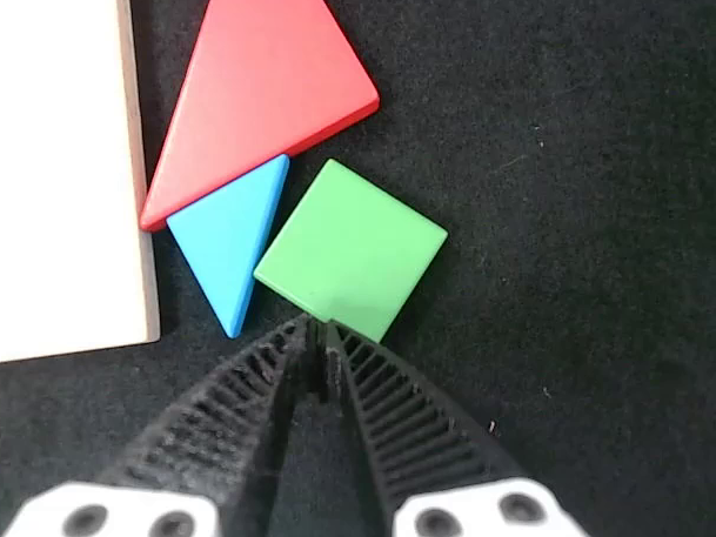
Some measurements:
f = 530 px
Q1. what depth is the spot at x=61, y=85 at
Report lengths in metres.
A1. The camera is 0.134 metres from the spot at x=61, y=85.

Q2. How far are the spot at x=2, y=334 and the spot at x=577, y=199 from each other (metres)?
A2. Roughly 0.146 metres.

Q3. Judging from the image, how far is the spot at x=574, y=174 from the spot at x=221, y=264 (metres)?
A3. That's roughly 0.093 metres.

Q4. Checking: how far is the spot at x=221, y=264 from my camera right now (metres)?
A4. 0.129 metres from the camera.

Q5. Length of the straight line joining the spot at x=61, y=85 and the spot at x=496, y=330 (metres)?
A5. It's about 0.127 metres.

